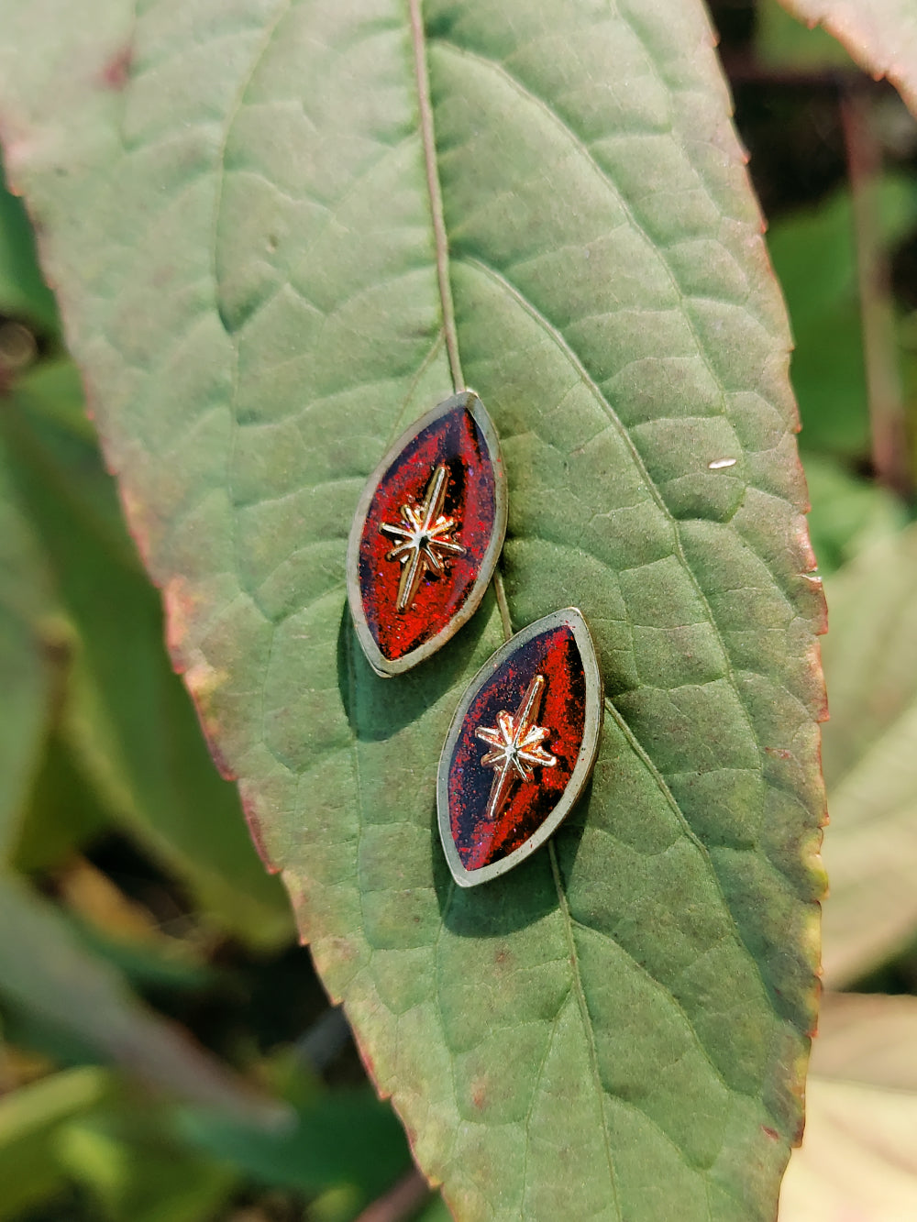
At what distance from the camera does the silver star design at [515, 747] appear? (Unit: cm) Around 7.1 centimeters.
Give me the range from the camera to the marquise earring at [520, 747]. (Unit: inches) Around 2.8 inches.
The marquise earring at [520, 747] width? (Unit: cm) Around 0.7 centimeters.
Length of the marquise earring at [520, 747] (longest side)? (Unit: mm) Around 15 millimeters.
